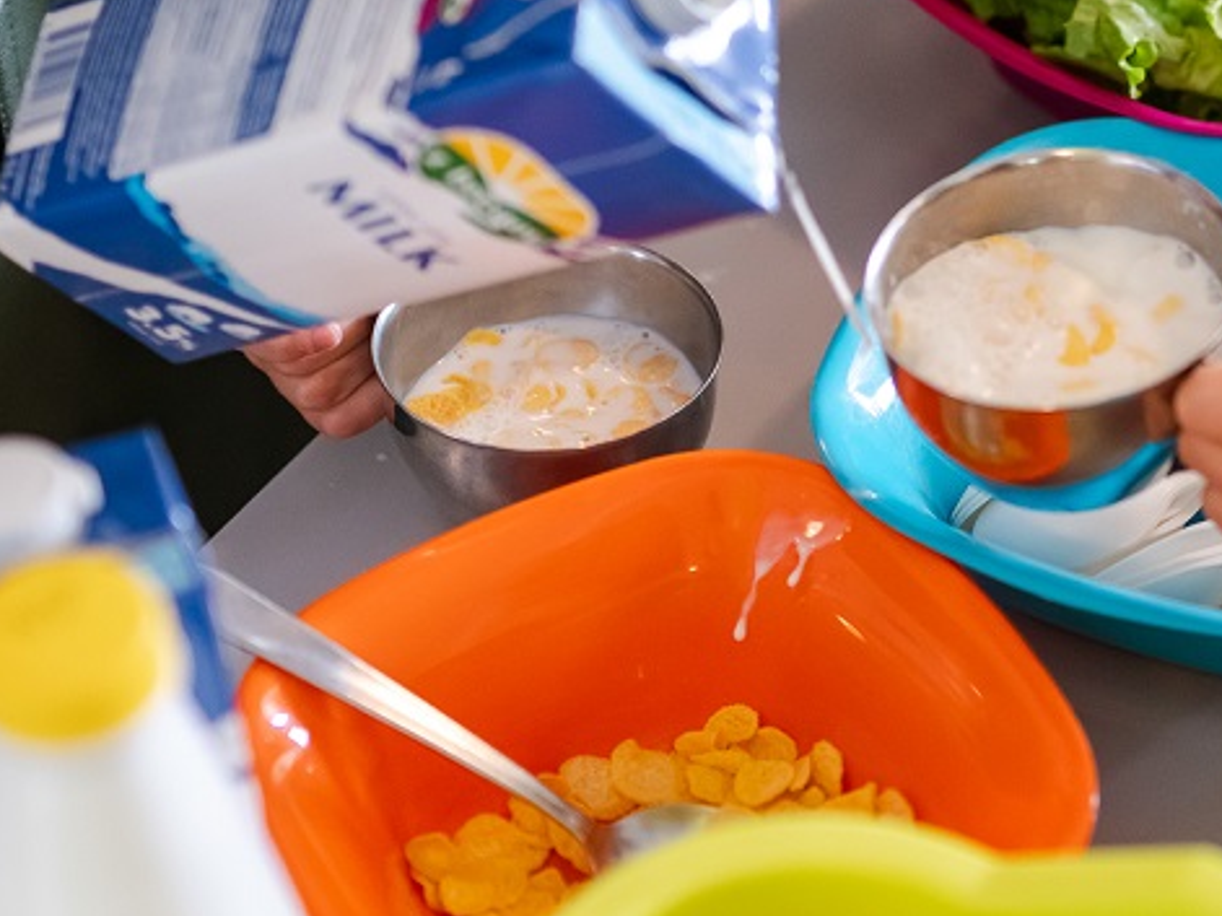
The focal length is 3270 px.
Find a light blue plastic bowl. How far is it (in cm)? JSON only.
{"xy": [1080, 598], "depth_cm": 88.0}
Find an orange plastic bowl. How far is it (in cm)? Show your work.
Pixel: (644, 670)
Opposite edges: (260, 764), (1000, 618)
Size in the image = sqrt((1000 - 260)**2 + (764 - 618)**2) = 754 px
Physical size ~ 20.4 cm
Distance = focal length * physical size / size in the image = 3270 * 20.4 / 754 = 88.5 cm
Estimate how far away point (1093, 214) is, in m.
0.922
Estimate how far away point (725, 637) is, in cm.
89.9
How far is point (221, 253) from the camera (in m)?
0.786
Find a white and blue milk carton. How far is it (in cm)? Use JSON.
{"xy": [390, 107], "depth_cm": 74.5}
